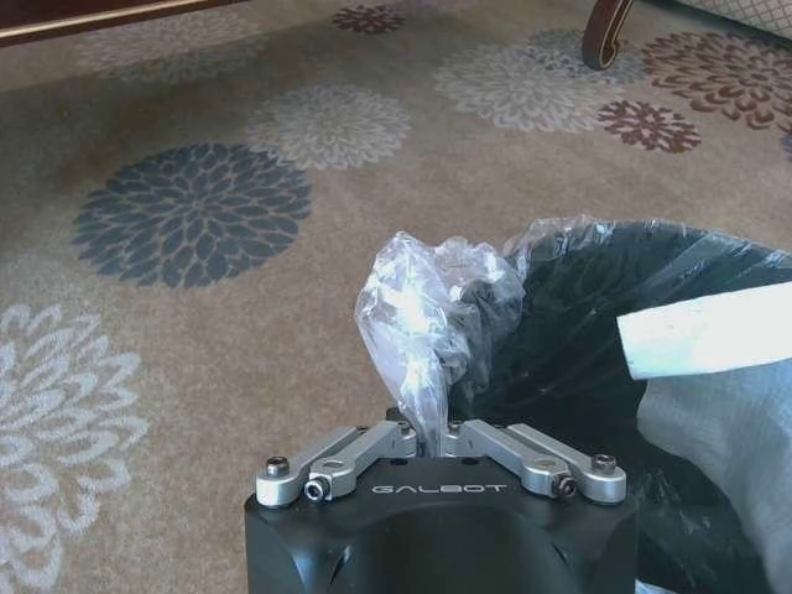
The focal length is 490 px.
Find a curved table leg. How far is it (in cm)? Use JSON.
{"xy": [606, 21], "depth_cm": 112.3}
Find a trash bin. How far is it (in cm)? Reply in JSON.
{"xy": [546, 365], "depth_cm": 23.8}
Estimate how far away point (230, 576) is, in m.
0.460
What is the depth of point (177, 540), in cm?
47.8
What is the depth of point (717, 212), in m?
0.862
